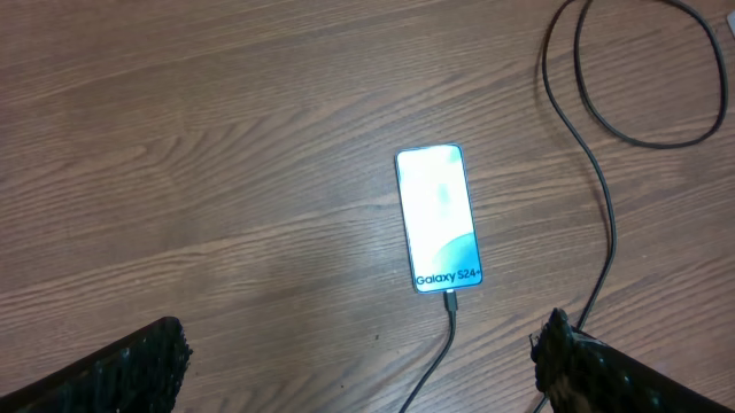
| the phone at (432, 173) lateral offset from the jaws | Right by 7 cm. |
| forward TCP travel left to the phone at (432, 173) | 32 cm. |
